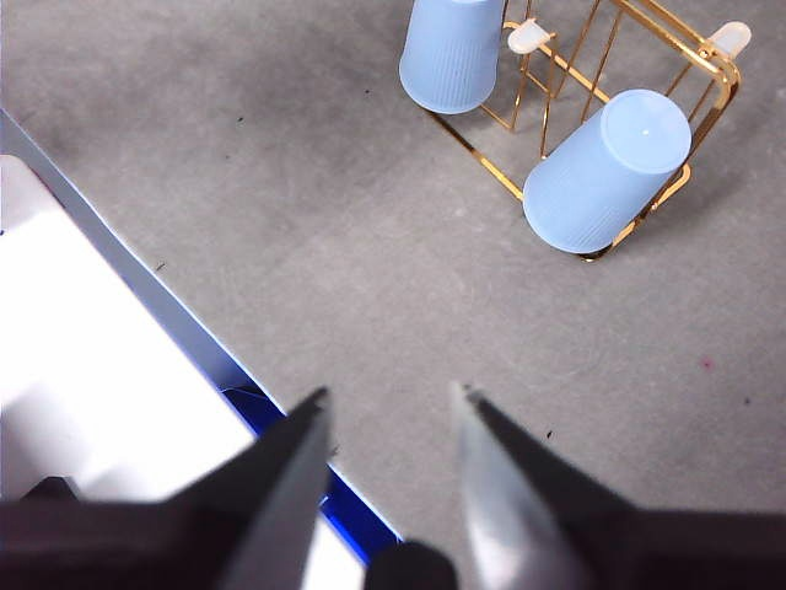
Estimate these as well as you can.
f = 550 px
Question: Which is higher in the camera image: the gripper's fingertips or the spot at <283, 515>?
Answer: the gripper's fingertips

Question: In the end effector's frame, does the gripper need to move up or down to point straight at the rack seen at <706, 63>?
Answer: up

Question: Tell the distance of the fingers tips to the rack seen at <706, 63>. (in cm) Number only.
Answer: 30.9

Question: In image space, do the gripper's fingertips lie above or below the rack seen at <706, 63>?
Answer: below

